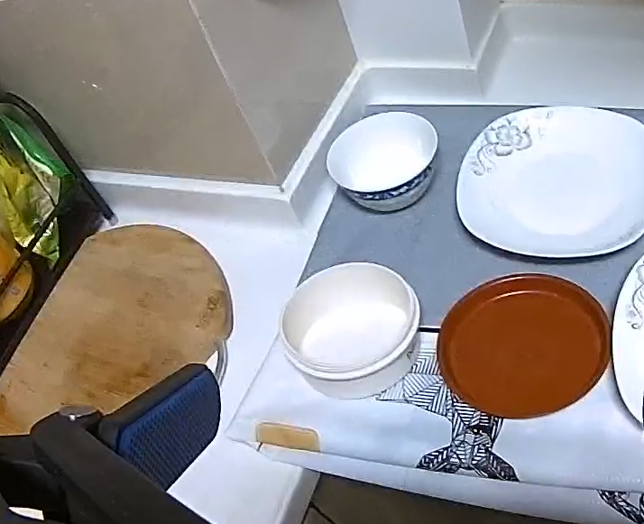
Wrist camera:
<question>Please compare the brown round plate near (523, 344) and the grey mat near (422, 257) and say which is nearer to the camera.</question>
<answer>The brown round plate is in front.</answer>
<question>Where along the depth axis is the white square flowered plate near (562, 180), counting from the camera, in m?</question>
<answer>The white square flowered plate near (562, 180) sits about 0.654 m away.</answer>
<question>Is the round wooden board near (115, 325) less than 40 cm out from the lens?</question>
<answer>No</answer>
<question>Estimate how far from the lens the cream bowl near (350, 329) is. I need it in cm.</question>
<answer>The camera is 63.4 cm from the cream bowl near (350, 329).</answer>
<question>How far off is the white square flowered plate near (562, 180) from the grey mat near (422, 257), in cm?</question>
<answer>That's roughly 16.5 cm.</answer>
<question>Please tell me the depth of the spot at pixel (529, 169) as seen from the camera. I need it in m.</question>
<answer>It's 0.680 m away.</answer>
